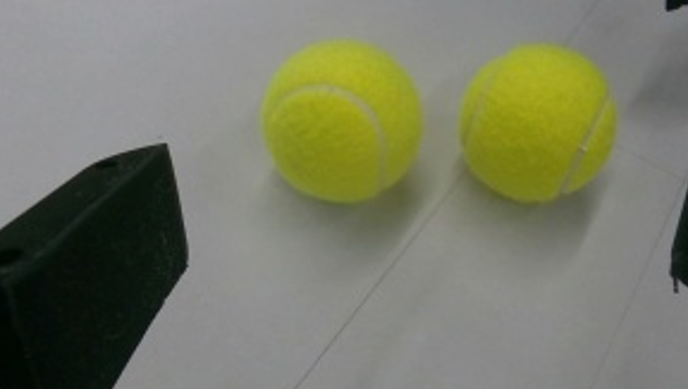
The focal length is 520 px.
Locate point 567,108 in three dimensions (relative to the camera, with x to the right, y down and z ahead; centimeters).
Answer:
(8.5, -3.3, 18.9)

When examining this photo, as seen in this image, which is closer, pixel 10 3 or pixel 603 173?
pixel 603 173

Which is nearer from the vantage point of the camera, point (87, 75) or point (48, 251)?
point (48, 251)

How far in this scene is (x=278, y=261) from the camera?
8.61 inches

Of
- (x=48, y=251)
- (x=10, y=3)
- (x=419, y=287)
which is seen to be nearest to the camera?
(x=48, y=251)

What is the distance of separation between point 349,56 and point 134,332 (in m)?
0.143

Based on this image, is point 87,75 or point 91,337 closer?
point 91,337

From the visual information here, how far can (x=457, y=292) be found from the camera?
211mm

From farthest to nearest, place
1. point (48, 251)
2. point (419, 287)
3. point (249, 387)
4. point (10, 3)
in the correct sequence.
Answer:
point (10, 3) > point (419, 287) > point (249, 387) > point (48, 251)

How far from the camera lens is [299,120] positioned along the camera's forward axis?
19.4cm

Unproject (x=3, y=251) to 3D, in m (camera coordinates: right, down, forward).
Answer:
(-0.040, 0.007, 0.065)

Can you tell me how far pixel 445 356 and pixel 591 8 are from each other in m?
0.254

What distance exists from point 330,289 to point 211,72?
13.8cm

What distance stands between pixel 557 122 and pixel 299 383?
5.37 inches

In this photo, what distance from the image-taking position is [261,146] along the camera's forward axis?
25.3 cm

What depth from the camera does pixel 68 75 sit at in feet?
0.901

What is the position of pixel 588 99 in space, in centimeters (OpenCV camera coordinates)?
(9.4, -3.7, 19.2)

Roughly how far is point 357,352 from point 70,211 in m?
0.143

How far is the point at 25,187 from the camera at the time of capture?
23.6 centimetres

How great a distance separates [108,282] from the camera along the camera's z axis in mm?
76

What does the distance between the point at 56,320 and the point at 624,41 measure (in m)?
0.336

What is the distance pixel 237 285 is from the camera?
21.2 cm

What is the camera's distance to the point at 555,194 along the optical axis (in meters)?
0.210
